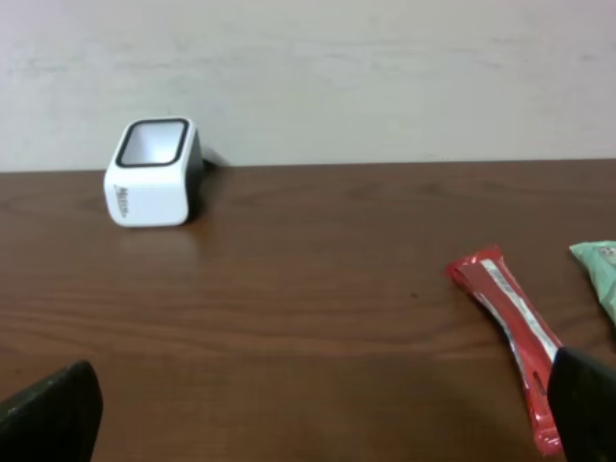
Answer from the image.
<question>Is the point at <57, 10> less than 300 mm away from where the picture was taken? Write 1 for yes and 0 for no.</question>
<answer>0</answer>
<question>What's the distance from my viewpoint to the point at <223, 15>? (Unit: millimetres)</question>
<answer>approximately 524 mm</answer>
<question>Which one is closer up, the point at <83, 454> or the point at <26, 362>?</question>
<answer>the point at <83, 454></answer>
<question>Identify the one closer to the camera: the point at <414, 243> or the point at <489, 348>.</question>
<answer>the point at <489, 348></answer>
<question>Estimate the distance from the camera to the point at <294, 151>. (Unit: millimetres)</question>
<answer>approximately 612 mm</answer>
